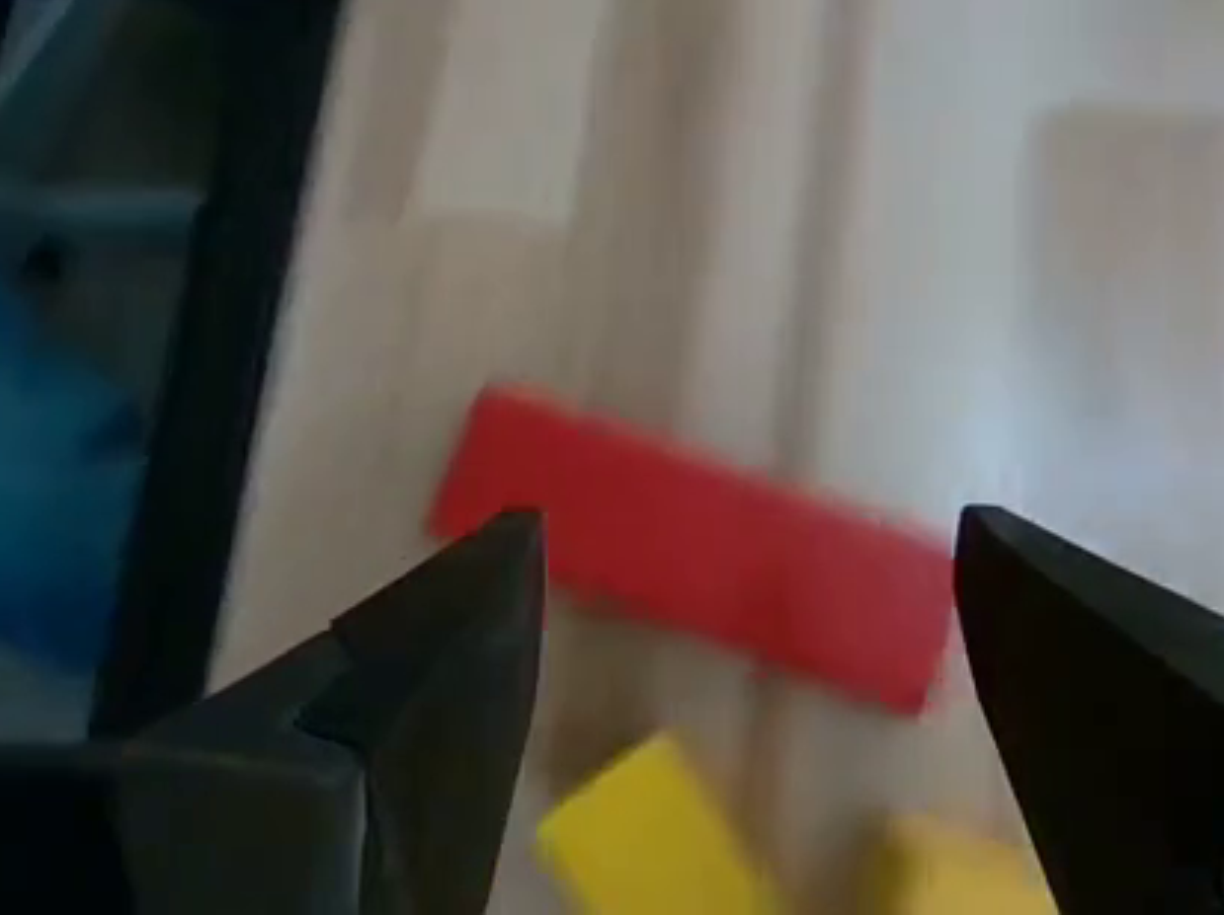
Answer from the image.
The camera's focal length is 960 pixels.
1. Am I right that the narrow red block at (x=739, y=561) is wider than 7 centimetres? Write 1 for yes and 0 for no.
0
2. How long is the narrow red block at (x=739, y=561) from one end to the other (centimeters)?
roughly 8.7 centimetres
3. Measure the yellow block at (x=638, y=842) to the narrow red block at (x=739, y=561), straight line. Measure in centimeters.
roughly 4.7 centimetres
